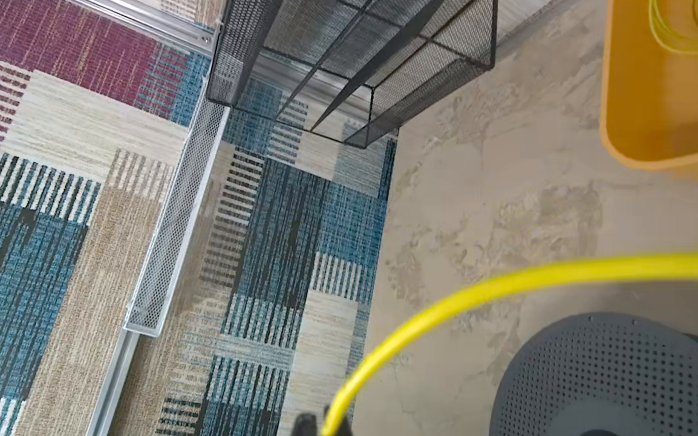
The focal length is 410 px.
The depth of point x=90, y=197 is 0.653 m.
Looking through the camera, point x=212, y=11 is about 0.691 m away.
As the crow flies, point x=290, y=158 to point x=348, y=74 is 0.191 m.
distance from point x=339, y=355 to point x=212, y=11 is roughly 0.636 m
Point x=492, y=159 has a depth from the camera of 0.563 m.
